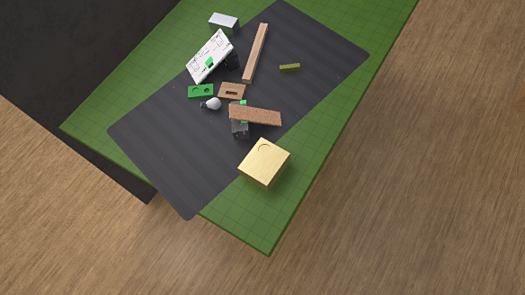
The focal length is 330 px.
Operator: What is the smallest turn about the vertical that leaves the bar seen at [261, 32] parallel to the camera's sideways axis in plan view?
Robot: 76°
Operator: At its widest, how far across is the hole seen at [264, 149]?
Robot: 29 mm
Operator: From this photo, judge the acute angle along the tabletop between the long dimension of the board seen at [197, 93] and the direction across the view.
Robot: 4°
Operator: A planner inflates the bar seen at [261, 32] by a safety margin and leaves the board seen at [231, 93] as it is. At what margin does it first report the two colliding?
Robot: 13 mm
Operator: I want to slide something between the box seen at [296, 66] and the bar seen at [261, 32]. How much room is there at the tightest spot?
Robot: 65 mm
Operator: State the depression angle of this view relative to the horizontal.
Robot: 61°
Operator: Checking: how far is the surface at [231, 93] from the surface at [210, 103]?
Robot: 68 mm
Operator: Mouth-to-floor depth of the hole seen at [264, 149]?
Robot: 4 mm
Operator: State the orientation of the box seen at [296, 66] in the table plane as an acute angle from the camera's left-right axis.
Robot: 5°
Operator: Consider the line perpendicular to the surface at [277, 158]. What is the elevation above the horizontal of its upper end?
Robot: 90°
